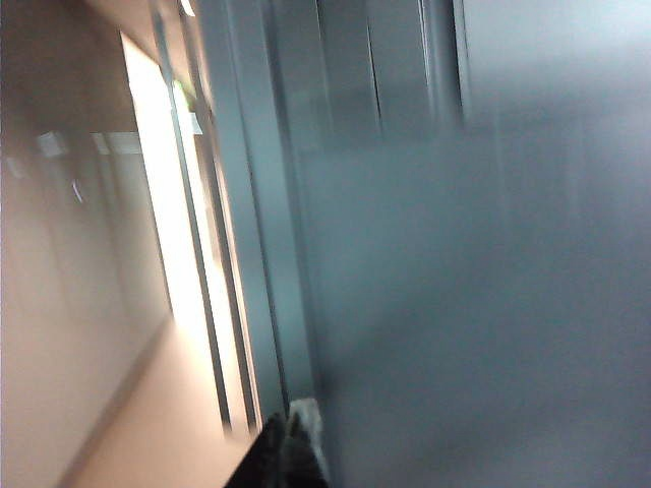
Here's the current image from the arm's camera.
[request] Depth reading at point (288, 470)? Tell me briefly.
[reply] About 7.7 cm from the camera.
